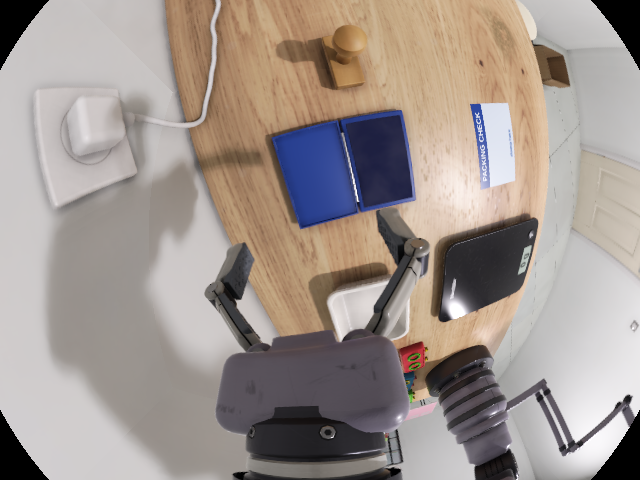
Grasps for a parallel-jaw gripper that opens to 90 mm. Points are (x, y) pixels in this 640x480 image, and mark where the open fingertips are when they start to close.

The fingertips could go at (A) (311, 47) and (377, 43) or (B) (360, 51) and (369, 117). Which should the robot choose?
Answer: A

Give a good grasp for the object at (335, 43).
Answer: [[320, 43], [373, 58]]

